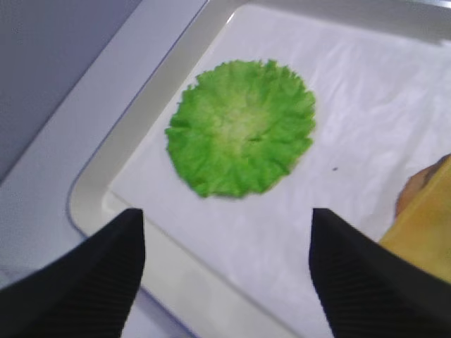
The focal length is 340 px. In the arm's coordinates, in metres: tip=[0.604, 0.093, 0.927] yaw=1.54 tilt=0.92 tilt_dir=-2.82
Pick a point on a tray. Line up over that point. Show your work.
Tray: pixel (215, 308)
Where the gripper would land: (297, 269)
Offset right in the image ≈ -0.050 m
Offset up in the image ≈ -0.020 m
Image right, in the arm's axes = (cos(yaw), sin(yaw)) = (cos(1.54), sin(1.54)) = (0.031, 1.000)
Image up, in the arm's axes = (-sin(yaw), cos(yaw)) = (-1.000, 0.031)
Move = offset right × image right + offset up × image up = -0.050 × (0.031, 1.000) + (-0.020) × (-1.000, 0.031) = (0.018, -0.051) m
New position = tip + move = (0.604, 0.093) + (0.018, -0.051) = (0.622, 0.042) m
Distance to move = √(0.018² + (-0.051)²) = 0.054 m
Lined up before moving (within 0.02 m)? 0.054 ≥ 0.02, so no
